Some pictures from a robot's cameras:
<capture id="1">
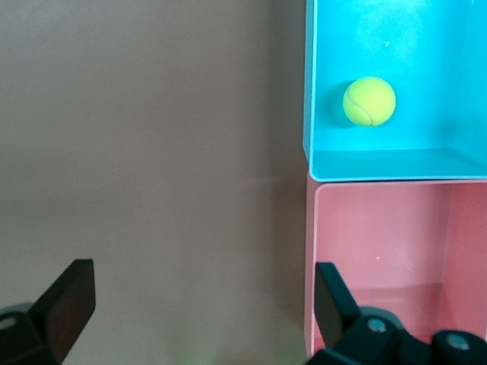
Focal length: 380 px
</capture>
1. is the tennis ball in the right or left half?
Right
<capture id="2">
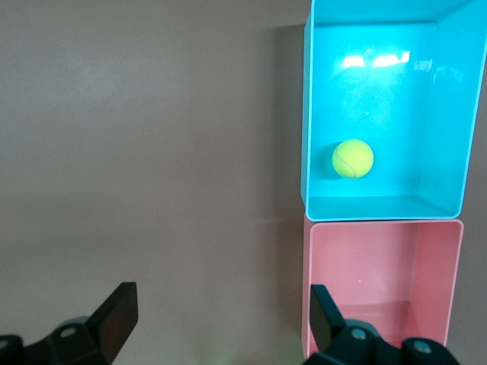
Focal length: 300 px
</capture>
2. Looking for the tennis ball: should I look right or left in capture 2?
Right
